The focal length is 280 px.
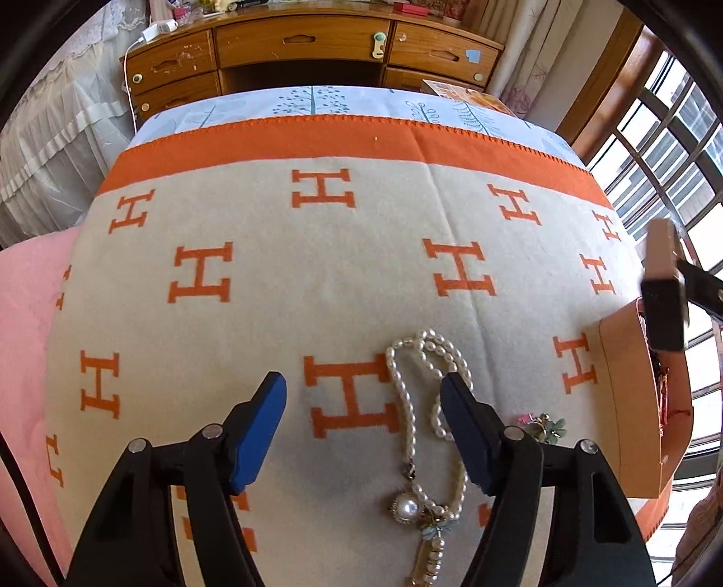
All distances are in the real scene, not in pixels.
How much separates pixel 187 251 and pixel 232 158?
10.0 cm

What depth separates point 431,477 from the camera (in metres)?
0.128

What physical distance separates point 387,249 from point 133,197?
0.765ft

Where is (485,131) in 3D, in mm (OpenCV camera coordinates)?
(157, -219, 269)

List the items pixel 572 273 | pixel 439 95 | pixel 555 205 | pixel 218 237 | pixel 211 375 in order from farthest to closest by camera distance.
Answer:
1. pixel 439 95
2. pixel 555 205
3. pixel 572 273
4. pixel 218 237
5. pixel 211 375

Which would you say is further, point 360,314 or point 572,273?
point 572,273

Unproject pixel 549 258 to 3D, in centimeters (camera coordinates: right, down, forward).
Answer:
(16.3, -4.1, 19.7)

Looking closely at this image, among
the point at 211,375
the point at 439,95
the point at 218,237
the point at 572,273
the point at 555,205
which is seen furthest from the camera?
the point at 439,95

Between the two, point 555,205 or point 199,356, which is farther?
point 555,205

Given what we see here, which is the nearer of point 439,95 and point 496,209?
point 496,209

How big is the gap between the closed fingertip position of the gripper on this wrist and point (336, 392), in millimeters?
20

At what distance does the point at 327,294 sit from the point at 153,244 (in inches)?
5.57

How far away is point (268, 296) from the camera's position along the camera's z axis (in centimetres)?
15.8

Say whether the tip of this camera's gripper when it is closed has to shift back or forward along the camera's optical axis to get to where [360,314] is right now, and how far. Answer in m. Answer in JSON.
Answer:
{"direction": "forward", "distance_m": 0.029}

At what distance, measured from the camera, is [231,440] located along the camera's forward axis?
7.0 centimetres

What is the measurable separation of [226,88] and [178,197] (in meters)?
0.778

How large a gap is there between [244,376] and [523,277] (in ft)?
0.660

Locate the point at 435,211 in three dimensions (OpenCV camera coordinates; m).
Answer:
(0.057, -0.072, 0.197)

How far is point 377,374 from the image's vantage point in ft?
0.485

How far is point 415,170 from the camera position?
0.214 metres

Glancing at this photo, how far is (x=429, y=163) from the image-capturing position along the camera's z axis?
22.0cm

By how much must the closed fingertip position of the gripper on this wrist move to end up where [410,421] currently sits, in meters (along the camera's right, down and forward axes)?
(0.028, 0.027, 0.008)

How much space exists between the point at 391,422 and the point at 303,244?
120 mm

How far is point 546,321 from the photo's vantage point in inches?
6.83

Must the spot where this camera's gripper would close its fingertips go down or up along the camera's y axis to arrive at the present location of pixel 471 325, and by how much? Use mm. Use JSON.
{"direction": "up", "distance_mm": 23}

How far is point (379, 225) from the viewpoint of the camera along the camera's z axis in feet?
0.609

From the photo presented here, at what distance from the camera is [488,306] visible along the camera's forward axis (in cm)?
17.2
